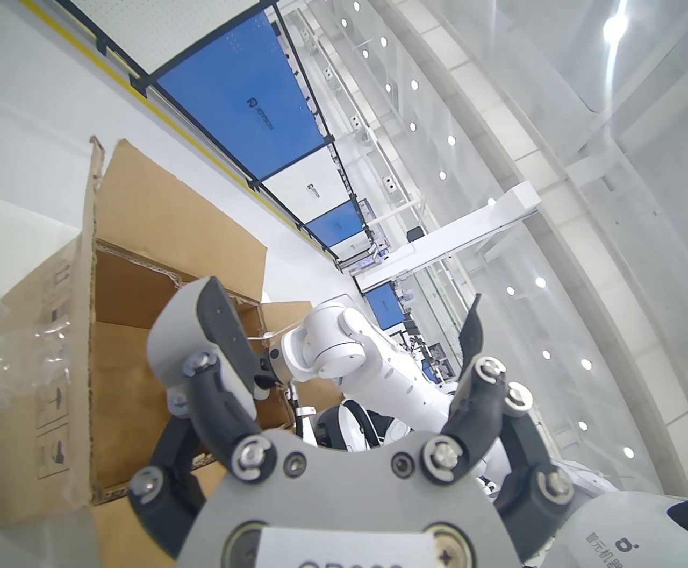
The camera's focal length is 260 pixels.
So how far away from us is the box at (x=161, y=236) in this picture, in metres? 0.31 metres
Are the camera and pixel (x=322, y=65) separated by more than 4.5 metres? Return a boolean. True
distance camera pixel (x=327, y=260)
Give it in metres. 5.60 metres
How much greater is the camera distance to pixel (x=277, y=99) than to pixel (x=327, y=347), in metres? 1.92 metres
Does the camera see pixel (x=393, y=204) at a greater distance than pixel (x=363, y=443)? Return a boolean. True
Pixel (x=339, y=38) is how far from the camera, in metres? 9.11 metres
